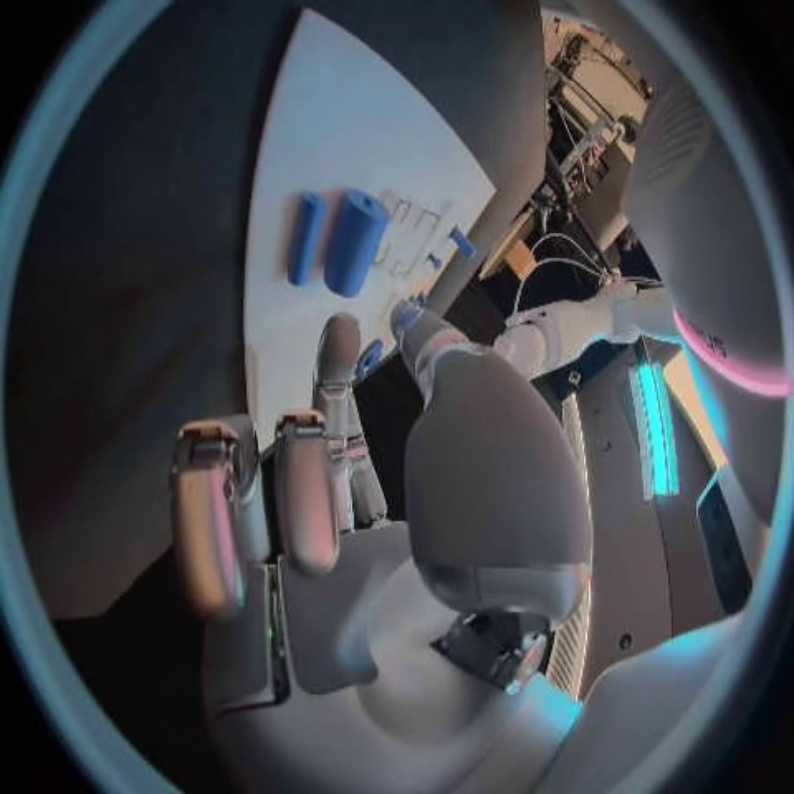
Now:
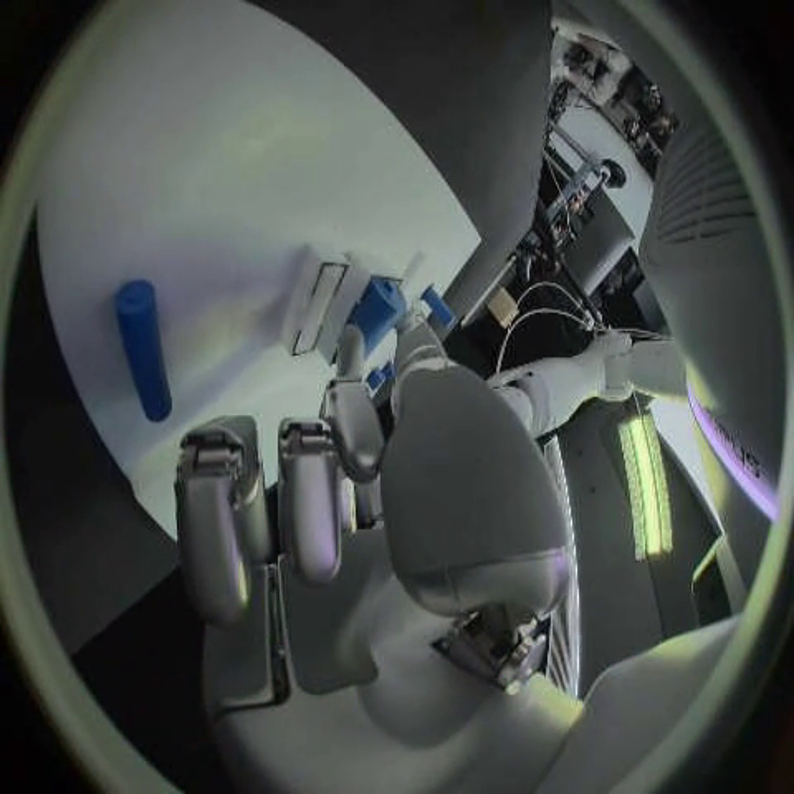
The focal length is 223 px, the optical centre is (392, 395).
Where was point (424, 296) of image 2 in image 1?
[451, 235]
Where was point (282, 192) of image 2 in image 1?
[375, 153]
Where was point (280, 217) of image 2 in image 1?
[371, 168]
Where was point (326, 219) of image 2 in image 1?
[394, 172]
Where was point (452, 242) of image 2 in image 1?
[471, 191]
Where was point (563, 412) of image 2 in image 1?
[574, 351]
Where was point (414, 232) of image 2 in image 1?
[444, 183]
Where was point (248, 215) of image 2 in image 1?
[357, 165]
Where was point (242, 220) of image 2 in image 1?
[353, 167]
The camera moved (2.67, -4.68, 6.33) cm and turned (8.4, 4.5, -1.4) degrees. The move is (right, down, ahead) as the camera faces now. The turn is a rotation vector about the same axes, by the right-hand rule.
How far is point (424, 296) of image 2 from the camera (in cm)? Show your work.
In image 1: (451, 235)
Lens distortion: too large to triangulate
Depth ~ 25.7 cm
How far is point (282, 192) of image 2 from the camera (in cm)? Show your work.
In image 1: (375, 153)
Lens distortion: too large to triangulate
Depth ~ 7.0 cm
